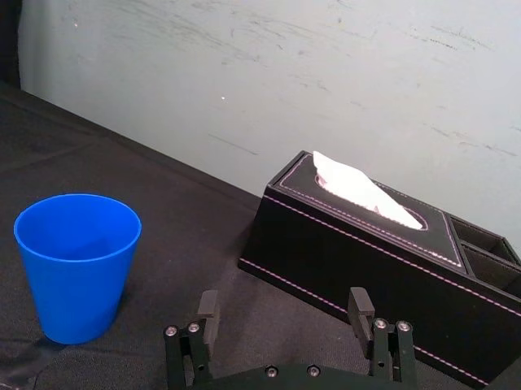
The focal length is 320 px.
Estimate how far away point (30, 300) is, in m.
0.22
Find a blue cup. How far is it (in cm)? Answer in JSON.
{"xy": [76, 239], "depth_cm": 21.8}
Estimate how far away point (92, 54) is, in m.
0.74
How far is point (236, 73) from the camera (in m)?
0.65
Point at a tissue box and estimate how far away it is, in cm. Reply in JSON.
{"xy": [445, 276], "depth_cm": 24.3}
